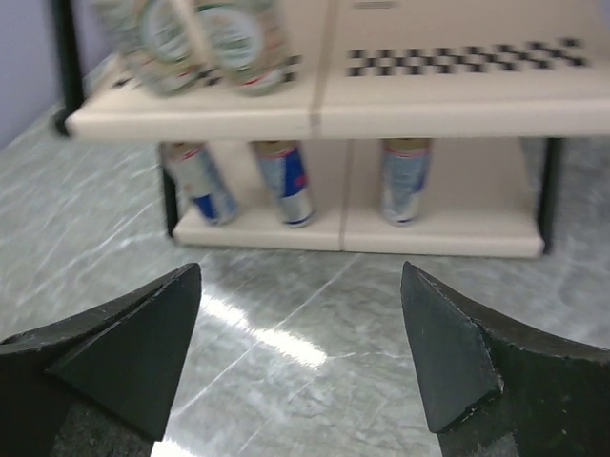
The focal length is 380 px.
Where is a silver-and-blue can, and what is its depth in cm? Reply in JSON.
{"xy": [189, 162], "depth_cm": 40.6}
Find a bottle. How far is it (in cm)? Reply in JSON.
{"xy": [244, 29], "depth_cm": 27.1}
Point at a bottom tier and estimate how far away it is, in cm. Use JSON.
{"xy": [477, 205], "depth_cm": 46.3}
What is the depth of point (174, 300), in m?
0.122
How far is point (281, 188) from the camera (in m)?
0.420
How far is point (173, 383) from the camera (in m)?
0.121
